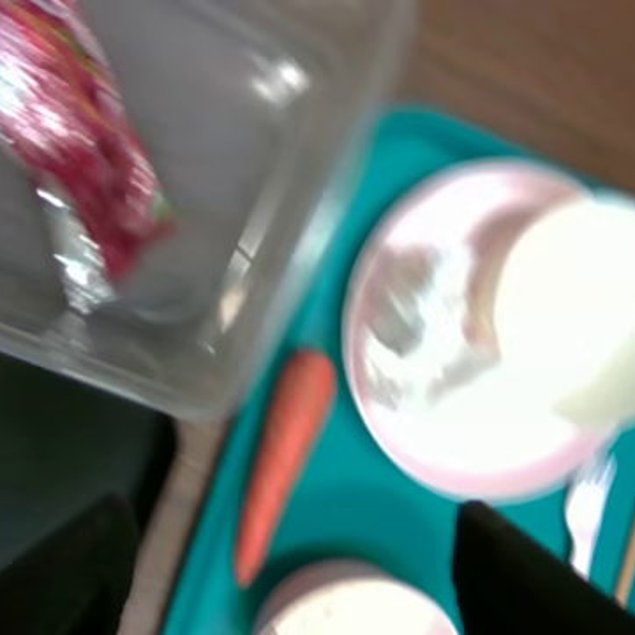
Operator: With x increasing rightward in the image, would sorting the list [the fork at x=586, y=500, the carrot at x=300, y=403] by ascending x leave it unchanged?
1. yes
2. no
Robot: 2
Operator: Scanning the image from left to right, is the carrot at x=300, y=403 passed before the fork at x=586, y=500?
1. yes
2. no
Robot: 1
